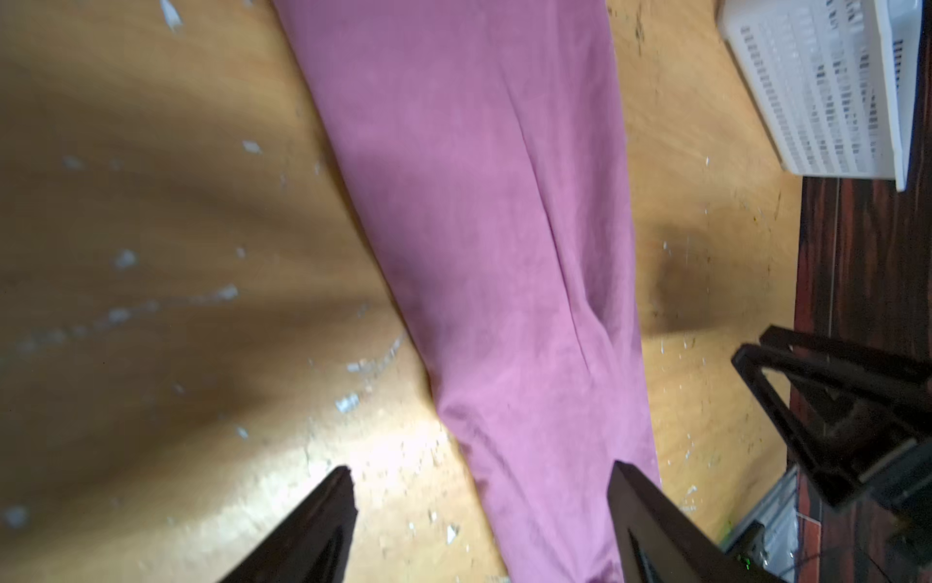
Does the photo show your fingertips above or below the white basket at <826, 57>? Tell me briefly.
In the photo, the fingertips are below the white basket at <826, 57>.
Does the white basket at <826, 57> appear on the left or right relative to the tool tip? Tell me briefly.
The white basket at <826, 57> lies to the gripper's right.
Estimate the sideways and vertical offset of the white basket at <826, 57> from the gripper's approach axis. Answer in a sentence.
It's 30.0 cm to the right and 13.0 cm up in the gripper's frame.
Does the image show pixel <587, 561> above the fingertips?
No.
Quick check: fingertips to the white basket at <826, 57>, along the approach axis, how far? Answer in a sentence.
The remaining forward travel before the fingers are even with the white basket at <826, 57> is 26.8 cm.
